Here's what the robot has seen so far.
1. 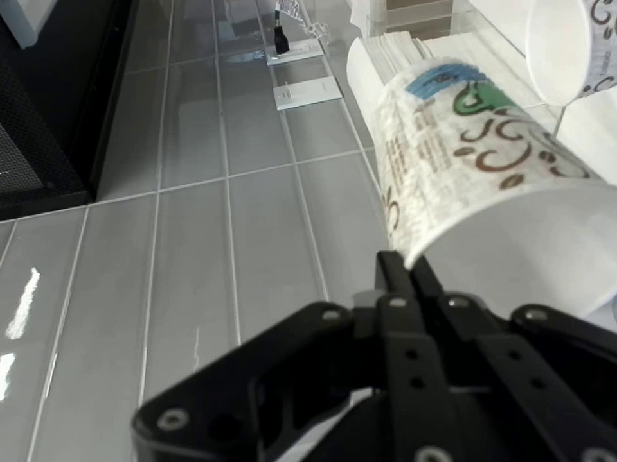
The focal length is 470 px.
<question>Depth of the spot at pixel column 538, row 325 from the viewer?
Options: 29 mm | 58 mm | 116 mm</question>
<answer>116 mm</answer>
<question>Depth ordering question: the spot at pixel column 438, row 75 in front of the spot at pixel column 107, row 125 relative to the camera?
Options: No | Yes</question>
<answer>Yes</answer>
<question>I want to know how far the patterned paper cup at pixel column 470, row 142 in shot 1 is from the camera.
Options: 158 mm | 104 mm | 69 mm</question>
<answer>158 mm</answer>
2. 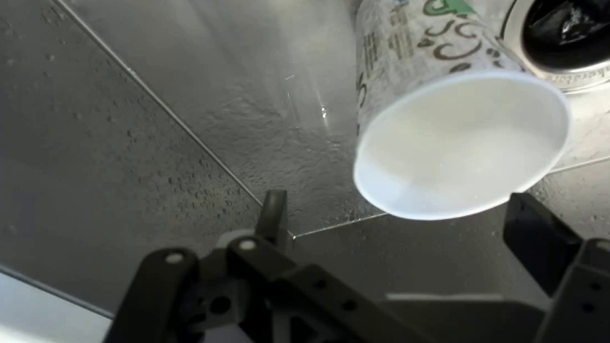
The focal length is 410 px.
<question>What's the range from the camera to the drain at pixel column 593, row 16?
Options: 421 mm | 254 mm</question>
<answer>254 mm</answer>
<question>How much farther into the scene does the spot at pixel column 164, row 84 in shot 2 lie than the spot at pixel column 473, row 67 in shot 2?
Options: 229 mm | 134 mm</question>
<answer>134 mm</answer>
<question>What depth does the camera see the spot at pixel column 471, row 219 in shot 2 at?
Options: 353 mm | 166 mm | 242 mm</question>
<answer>353 mm</answer>
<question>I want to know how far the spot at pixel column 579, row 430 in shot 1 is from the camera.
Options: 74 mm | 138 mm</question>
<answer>74 mm</answer>
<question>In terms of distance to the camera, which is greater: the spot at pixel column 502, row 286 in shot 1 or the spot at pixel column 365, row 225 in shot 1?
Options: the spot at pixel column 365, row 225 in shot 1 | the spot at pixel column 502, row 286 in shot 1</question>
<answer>the spot at pixel column 365, row 225 in shot 1</answer>
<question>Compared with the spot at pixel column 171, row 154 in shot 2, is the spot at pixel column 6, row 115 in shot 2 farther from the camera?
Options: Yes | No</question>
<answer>No</answer>
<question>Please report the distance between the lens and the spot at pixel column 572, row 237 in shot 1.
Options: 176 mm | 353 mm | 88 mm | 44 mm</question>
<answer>176 mm</answer>
